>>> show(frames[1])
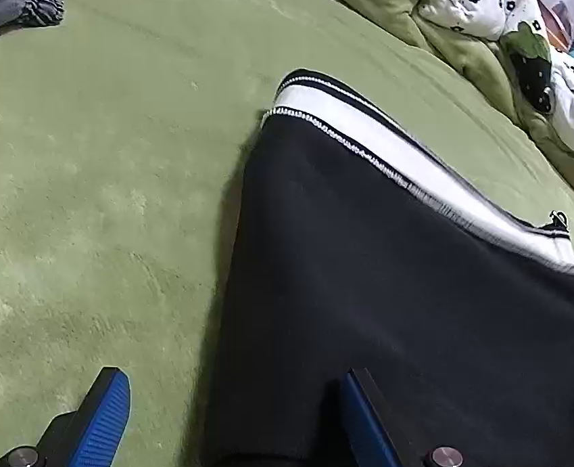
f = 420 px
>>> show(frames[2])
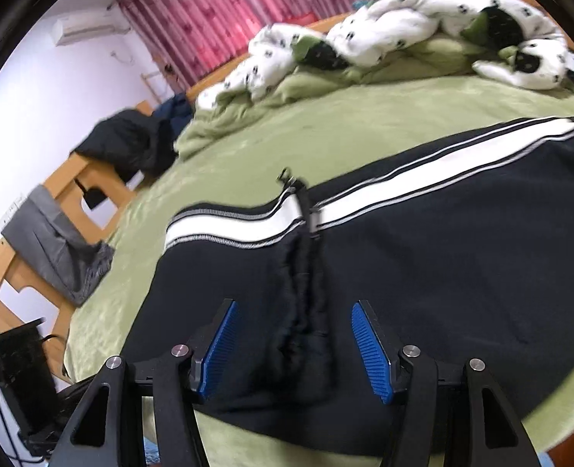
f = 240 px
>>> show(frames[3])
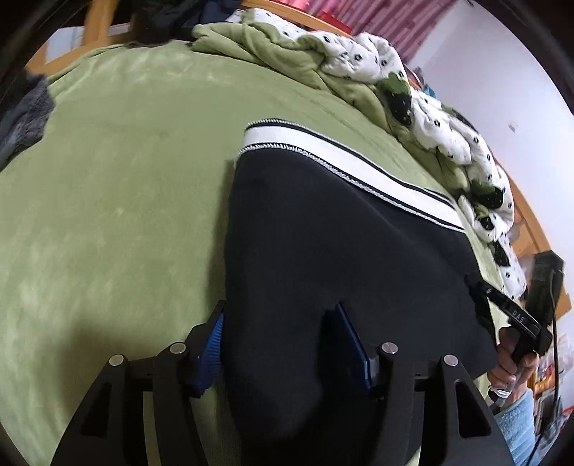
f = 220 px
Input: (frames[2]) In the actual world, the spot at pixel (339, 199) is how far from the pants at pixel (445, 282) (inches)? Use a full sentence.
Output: Taking depth into account, the spot at pixel (339, 199) and the pants at pixel (445, 282) are 5.7 inches apart.
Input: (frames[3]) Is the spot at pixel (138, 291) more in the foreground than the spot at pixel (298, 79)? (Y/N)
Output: Y
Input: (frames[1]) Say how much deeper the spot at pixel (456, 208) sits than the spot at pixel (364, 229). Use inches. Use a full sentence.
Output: The additional distance from the camera to the spot at pixel (456, 208), beyond the spot at pixel (364, 229), is 2.0 inches.
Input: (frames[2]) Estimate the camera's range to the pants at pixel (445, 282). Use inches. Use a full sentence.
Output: The photo places the pants at pixel (445, 282) at a depth of 5.6 inches.
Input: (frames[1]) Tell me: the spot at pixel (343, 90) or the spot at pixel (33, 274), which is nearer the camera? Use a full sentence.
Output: Of the two, the spot at pixel (343, 90) and the spot at pixel (33, 274), the one nearest the camera is the spot at pixel (33, 274).
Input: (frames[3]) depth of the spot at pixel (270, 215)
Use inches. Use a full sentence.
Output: The photo places the spot at pixel (270, 215) at a depth of 5.3 inches.
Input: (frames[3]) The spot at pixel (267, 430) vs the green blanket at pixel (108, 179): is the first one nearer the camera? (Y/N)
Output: Y
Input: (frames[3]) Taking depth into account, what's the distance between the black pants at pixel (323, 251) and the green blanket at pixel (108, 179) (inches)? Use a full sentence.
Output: distance from the black pants at pixel (323, 251) to the green blanket at pixel (108, 179) is roughly 7.3 inches
